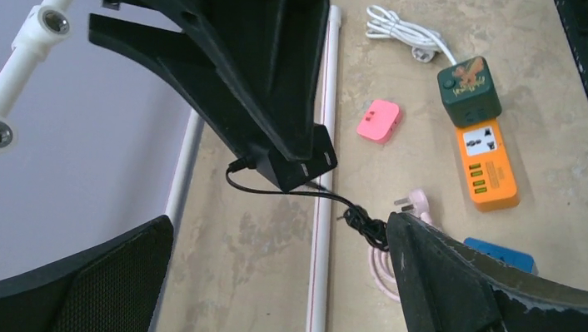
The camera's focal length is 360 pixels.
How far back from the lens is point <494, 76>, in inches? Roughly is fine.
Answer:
Roughly 19in from the viewpoint.
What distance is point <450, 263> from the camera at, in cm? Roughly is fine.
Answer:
It's roughly 9cm from the lens.
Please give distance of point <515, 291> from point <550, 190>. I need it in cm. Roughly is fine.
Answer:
It comes to 40cm.
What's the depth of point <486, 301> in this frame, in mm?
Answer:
Looks like 74mm.
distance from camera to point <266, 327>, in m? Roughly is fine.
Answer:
About 0.53m.
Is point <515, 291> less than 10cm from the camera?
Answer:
Yes.
